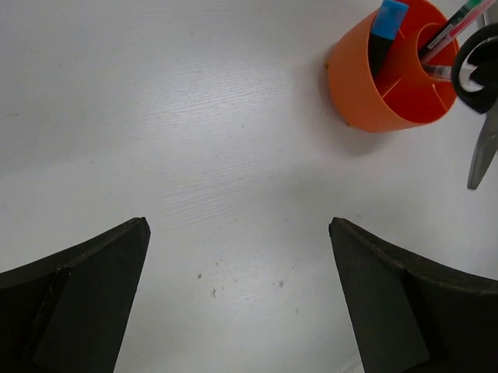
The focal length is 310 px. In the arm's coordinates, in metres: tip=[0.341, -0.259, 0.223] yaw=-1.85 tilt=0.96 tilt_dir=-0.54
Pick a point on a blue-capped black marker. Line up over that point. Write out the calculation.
Blue-capped black marker: pixel (393, 11)
Where the gripper would land: (182, 209)
Error right in the picture ≈ 0.195 m
Error up in the picture ≈ 0.202 m
Picture right, in the arm's axes = (cos(yaw), sin(yaw)) = (cos(-1.85), sin(-1.85)) = (-0.276, -0.961)
Picture up, in the arm's axes = (-sin(yaw), cos(yaw)) = (0.961, -0.276)
Move = error right × picture right + error up × picture up = 0.195 × (-0.276, -0.961) + 0.202 × (0.961, -0.276) = (0.140, -0.243) m
New position = tip + move = (0.341, -0.259) + (0.140, -0.243) = (0.481, -0.502) m
Distance to move = √(0.140² + (-0.243)²) = 0.280 m
Lined up already (within 0.02 m)? 0.280 ≥ 0.02, so no
